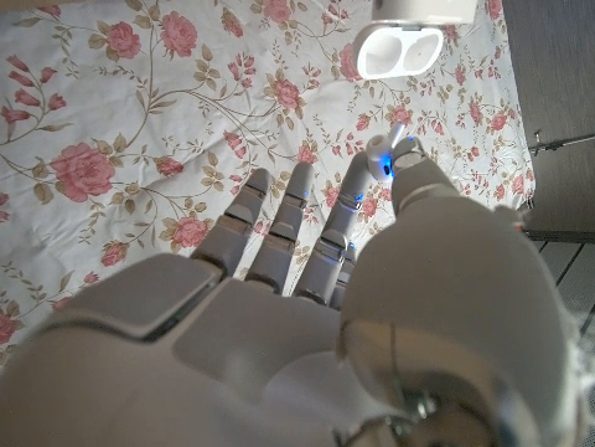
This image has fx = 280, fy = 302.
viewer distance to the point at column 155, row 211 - 0.540m
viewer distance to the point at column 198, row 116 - 0.559m
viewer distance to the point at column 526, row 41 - 1.408m
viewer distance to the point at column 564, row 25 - 1.261m
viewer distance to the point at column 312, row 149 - 0.644m
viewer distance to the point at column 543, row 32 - 1.337m
